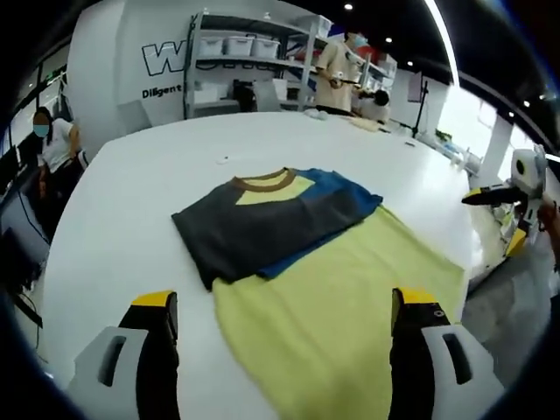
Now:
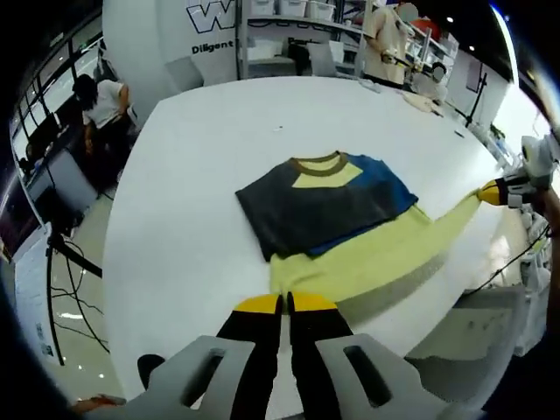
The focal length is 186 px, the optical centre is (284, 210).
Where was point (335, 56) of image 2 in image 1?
[279, 94]
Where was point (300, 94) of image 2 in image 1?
[243, 125]
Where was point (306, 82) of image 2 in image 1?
[252, 117]
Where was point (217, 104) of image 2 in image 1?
[161, 139]
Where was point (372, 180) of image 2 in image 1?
[327, 189]
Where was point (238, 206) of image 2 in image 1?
[174, 231]
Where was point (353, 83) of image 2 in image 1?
[298, 114]
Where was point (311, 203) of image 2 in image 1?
[259, 219]
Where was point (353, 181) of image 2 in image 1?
[305, 192]
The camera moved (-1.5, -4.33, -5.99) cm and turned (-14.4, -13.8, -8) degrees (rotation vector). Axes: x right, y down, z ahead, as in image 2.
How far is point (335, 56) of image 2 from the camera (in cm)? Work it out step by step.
In image 1: (279, 94)
Lens distortion: too large to triangulate
Estimated depth ~ 167.5 cm
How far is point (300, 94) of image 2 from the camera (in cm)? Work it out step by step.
In image 1: (243, 125)
Lens distortion: too large to triangulate
Estimated depth ~ 66.7 cm
